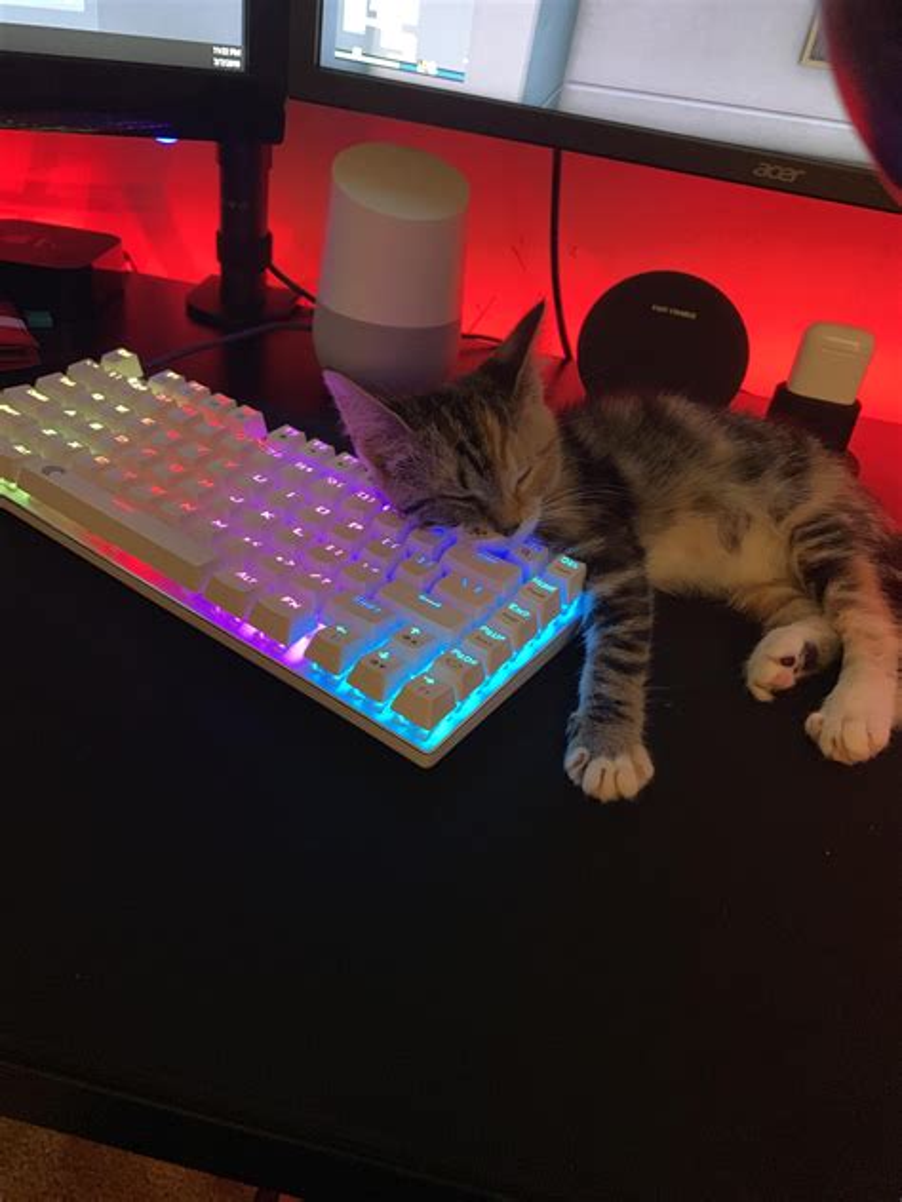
### Find the distance between the white device on desk at x=392, y=269 and the camera.
A: 1.243 m B: 0.719 m
B

### Compute the depth of the keycap at x=120, y=523 in camera coordinates.
A: 0.166 m B: 0.608 m C: 0.318 m
B

### Is the camera closer to point x=147, y=542 than to the monitor stand?
A: Yes B: No
A

### Can you tell how far the black wire at x=558, y=253 is from the camera?
A: 0.874 m B: 0.475 m
A

### I want to know how far the tabby kitten at x=657, y=539 is from the camera.
A: 1.693 m B: 0.775 m
B

### Distance from the keycap at x=120, y=523 to the black wire at x=558, y=253?
A: 0.764 m B: 0.399 m C: 0.208 m
B

### In terms of depth, which comes first from the camera: point x=240, y=638 or point x=729, y=124?
A: point x=240, y=638 B: point x=729, y=124
A

### Guess how far point x=501, y=586 is from the lens.
A: 1.711 m B: 0.600 m C: 1.013 m
B

